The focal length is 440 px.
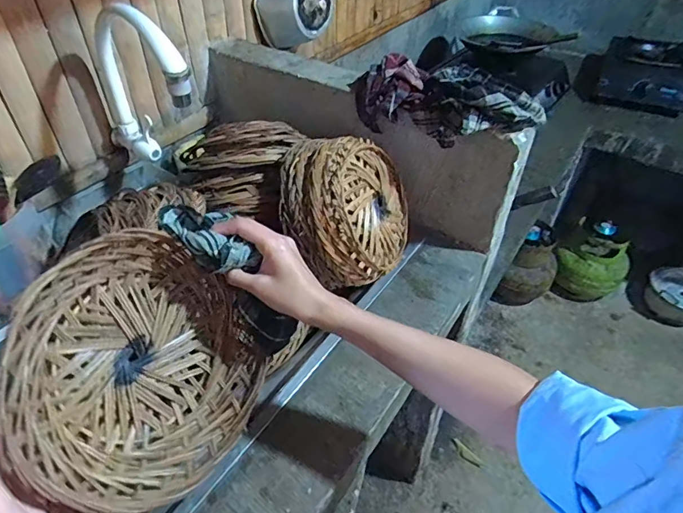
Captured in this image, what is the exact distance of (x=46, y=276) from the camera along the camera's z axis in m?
0.32

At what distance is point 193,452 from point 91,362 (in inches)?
4.91

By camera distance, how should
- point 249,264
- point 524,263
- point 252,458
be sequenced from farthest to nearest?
1. point 524,263
2. point 252,458
3. point 249,264

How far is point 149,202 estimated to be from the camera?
534 mm

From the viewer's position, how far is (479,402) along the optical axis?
385 mm

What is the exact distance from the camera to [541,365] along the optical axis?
5.288 ft

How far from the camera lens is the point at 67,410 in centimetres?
35.4

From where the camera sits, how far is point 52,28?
0.59m

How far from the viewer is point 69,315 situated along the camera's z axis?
1.172ft

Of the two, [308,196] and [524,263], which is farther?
[524,263]

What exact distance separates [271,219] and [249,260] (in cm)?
20.3

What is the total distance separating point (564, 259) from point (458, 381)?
1.51 meters

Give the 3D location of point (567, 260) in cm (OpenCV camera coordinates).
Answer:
(84.3, 1.3, 171.4)

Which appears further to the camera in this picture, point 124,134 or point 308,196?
point 124,134

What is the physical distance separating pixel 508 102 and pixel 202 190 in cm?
43.3

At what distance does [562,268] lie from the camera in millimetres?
1721

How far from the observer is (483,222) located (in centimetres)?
68.9

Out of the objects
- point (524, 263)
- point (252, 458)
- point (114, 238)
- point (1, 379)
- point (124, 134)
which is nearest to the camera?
point (1, 379)

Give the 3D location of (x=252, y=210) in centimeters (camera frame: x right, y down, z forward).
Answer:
(-12.5, -6.4, 61.1)

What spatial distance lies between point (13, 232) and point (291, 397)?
420 millimetres

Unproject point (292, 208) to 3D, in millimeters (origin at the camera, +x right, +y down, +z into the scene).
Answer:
(-64, -62, 568)

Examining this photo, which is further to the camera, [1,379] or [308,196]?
[308,196]

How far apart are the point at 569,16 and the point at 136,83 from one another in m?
1.78
